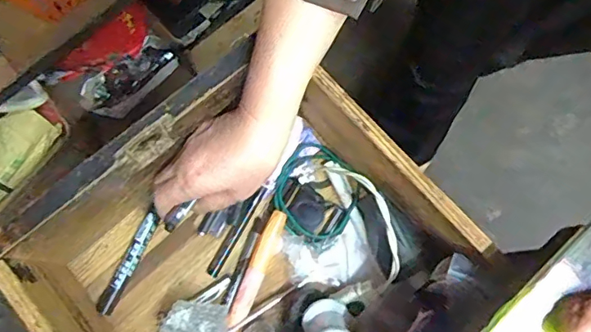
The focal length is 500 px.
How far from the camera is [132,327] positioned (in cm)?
46.1

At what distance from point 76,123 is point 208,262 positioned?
2.555 feet

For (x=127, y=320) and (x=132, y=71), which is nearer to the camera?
(x=127, y=320)

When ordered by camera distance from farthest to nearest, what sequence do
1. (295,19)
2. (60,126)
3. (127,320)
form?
(60,126) > (127,320) > (295,19)

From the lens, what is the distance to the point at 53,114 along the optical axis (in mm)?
870

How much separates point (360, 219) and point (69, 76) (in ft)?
2.807

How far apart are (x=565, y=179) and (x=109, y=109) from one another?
102.8 centimetres

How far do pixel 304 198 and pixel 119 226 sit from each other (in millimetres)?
179

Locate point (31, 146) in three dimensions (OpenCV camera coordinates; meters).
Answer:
(-0.448, -0.033, 0.845)

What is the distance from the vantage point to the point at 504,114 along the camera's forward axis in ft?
3.983

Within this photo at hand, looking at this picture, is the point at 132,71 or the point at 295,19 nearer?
the point at 295,19

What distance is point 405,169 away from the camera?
0.383 meters

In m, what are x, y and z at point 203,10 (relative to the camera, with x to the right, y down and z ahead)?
(-0.175, -0.295, 0.934)

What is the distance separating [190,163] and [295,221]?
0.124 m

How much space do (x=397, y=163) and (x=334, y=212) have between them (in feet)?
0.369

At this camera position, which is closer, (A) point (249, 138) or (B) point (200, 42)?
(A) point (249, 138)

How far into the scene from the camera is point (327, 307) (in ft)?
1.402

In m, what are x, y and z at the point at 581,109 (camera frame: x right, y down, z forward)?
(0.655, -0.130, 1.142)

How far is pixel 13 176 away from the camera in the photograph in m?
0.857

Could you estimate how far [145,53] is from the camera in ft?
3.591

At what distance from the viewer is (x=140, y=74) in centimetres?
109.5

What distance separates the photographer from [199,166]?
39.1 cm

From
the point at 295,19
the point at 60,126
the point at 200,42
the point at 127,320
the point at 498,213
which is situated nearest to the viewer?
the point at 295,19
